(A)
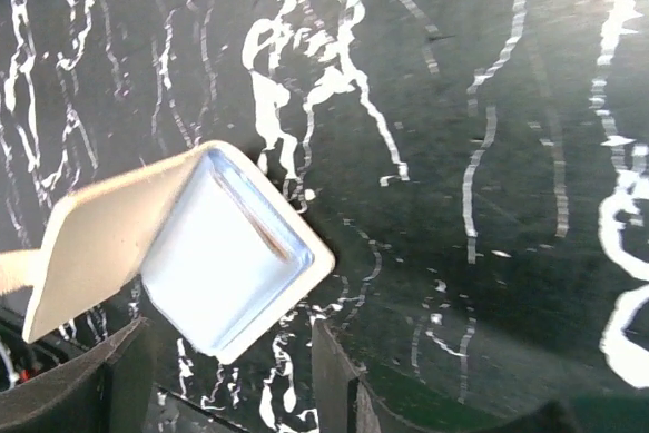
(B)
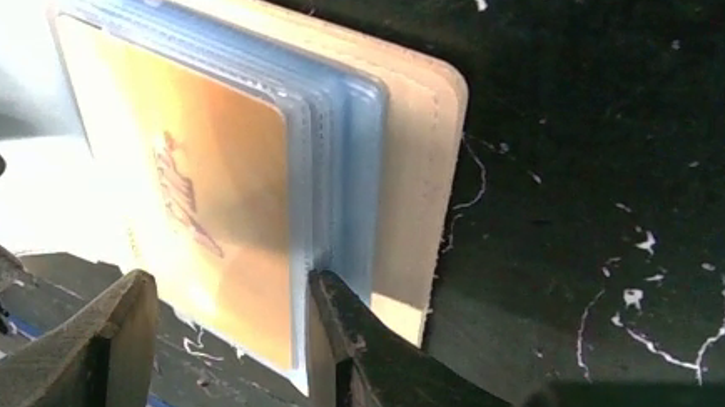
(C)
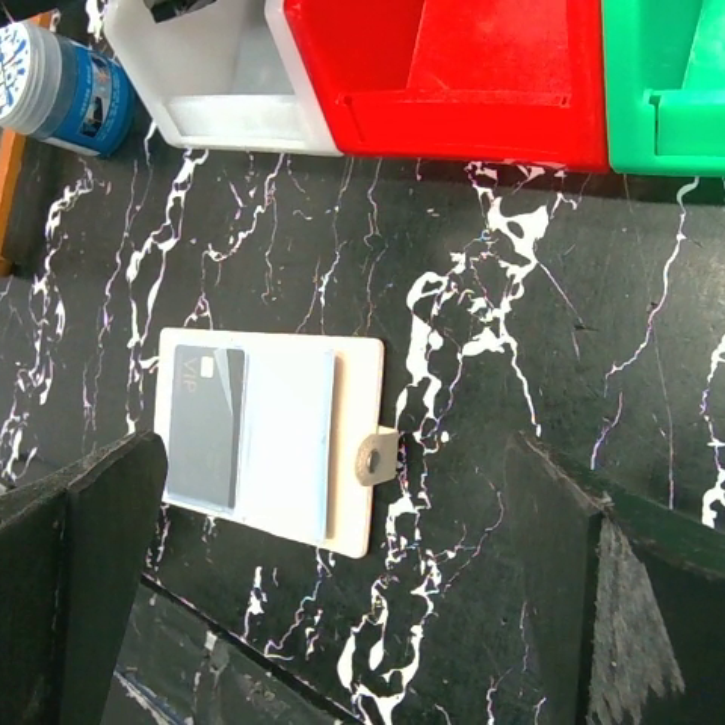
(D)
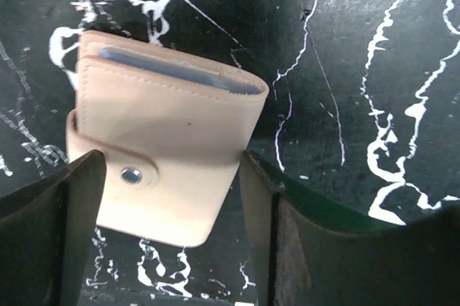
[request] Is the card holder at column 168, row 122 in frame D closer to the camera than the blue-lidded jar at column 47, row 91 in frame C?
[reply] yes
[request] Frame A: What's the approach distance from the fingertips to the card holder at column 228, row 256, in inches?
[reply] around 2.8 inches
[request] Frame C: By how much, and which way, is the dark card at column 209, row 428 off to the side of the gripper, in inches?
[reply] left 3.0 inches
